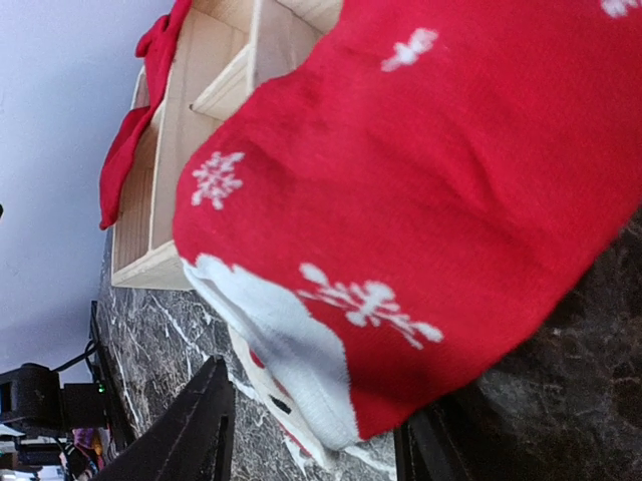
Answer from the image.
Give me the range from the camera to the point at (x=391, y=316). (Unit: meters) Maybe 0.05 meters.
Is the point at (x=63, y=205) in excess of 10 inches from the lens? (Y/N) Y.
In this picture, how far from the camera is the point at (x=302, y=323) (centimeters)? Around 8 centimeters.
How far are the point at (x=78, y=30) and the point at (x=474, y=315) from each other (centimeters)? About 59 centimeters.
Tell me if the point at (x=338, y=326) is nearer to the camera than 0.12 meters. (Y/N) Y.
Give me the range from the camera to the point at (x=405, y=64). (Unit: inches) Somewhere near 2 inches.
